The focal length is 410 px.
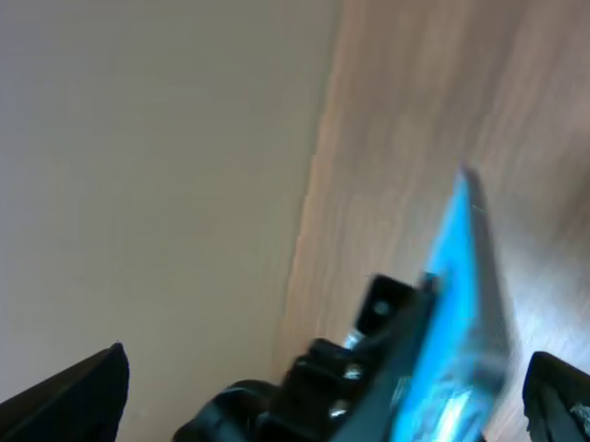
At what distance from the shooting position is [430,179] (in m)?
0.412

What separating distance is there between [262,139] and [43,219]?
25.9 cm

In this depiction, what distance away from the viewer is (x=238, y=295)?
2.190 feet

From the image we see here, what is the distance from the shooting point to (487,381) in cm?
8.0

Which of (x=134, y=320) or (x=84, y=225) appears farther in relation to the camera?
(x=134, y=320)

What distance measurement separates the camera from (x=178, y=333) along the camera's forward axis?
0.643 m

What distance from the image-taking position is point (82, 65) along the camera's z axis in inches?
15.57

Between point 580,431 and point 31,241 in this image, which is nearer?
point 580,431

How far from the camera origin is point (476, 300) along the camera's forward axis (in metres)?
0.088

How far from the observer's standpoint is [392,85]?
1.436 feet

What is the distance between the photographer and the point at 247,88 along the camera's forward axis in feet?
1.608

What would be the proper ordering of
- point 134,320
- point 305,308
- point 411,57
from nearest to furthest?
point 411,57, point 134,320, point 305,308

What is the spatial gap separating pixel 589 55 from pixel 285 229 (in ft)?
1.481

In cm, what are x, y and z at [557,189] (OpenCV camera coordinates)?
(20.4, -2.4, 30.3)

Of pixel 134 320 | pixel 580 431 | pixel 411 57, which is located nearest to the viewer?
pixel 580 431

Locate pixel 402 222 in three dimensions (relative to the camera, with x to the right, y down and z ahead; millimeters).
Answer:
(121, 2, 456)

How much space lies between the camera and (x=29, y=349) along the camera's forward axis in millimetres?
526

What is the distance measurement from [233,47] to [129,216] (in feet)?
0.748

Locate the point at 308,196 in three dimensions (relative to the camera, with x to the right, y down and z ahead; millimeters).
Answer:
(22, -37, 620)

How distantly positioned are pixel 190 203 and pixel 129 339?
8.83 inches

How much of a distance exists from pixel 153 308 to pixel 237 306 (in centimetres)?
13.7

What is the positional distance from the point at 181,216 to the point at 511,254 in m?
0.384

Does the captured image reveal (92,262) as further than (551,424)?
Yes
